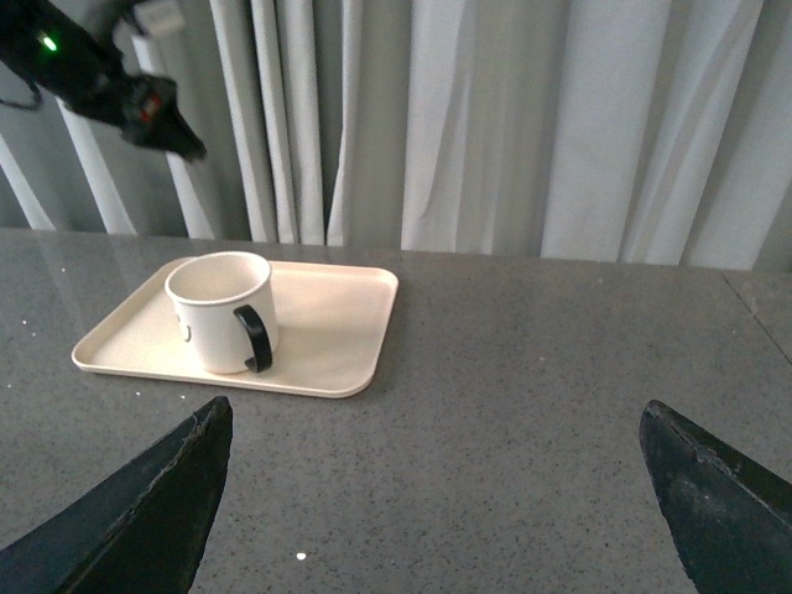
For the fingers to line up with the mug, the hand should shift 14.8 cm left.
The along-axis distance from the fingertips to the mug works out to 29.2 cm.
